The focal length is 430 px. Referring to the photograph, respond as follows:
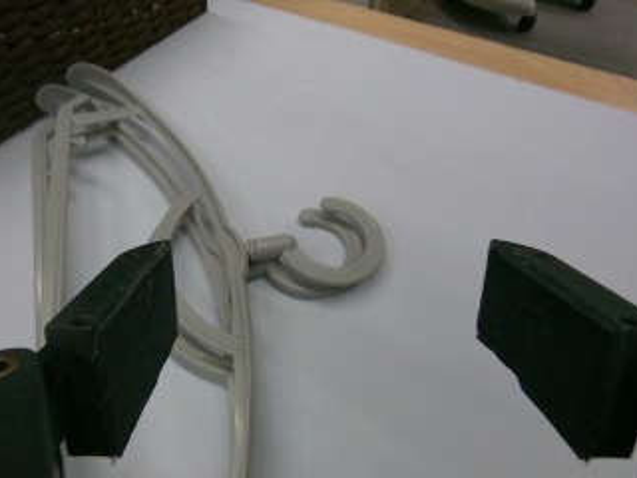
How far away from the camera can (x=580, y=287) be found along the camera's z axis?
79mm

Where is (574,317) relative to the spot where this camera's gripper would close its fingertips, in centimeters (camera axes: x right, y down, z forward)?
(4.2, 0.7, -3.7)

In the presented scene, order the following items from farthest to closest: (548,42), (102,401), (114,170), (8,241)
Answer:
1. (548,42)
2. (114,170)
3. (8,241)
4. (102,401)

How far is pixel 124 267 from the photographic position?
0.082m

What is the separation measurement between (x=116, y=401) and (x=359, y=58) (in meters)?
0.398

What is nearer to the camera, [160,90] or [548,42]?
[160,90]

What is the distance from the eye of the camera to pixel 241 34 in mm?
430

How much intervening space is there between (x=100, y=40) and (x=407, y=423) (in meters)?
0.372

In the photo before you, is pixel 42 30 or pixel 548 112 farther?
pixel 548 112

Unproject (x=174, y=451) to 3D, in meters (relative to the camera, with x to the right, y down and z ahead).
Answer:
(-0.066, 0.097, 0.192)

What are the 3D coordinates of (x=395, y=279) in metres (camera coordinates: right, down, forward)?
(0.044, 0.024, 0.256)

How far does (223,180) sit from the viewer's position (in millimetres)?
302

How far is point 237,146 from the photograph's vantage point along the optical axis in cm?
32.4

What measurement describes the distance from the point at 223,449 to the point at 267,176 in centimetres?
18.0

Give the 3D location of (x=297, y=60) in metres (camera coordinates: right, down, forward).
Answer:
(-0.020, -0.166, 0.402)

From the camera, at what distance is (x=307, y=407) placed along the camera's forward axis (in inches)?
8.21

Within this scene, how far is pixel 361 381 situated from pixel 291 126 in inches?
8.15

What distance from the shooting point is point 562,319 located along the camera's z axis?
3.08 inches

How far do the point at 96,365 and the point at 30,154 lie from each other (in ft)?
1.047

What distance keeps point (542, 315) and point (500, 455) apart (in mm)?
149

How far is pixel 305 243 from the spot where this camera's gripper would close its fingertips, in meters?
0.158

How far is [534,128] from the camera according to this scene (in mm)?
350

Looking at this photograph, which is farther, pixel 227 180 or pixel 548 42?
pixel 548 42

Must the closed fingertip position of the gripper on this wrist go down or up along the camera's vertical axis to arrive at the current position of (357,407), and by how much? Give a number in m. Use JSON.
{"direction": "down", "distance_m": 0.075}

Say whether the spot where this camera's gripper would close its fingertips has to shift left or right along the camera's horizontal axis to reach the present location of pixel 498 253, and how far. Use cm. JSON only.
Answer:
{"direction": "right", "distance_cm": 3.7}

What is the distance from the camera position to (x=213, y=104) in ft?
1.167

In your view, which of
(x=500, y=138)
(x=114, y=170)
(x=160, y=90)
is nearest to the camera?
(x=114, y=170)
